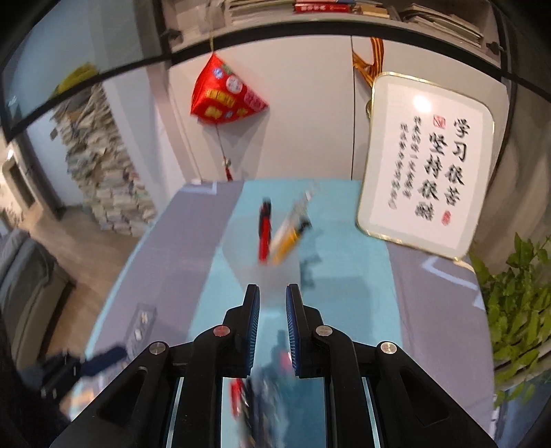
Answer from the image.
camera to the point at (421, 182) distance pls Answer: 9.1 in
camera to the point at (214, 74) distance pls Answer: 14.8 in
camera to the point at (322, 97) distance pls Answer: 17.7 in
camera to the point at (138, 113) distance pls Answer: 19.2 in
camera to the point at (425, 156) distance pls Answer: 8.5 in
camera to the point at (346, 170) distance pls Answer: 23.3 in
